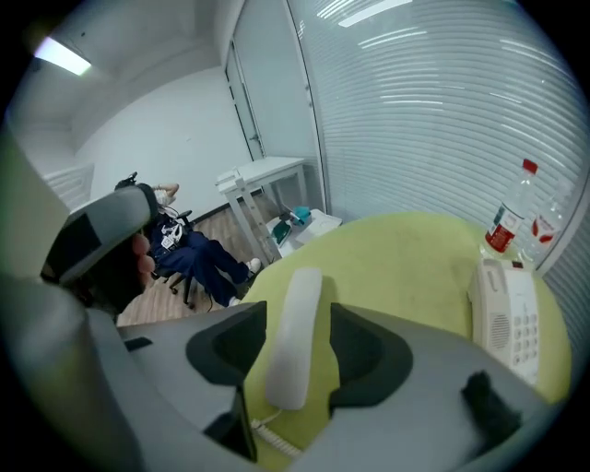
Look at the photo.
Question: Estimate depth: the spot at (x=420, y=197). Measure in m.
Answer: around 0.4 metres

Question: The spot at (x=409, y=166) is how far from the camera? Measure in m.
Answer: around 0.4 metres

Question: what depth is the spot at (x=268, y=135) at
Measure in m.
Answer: around 1.3 metres

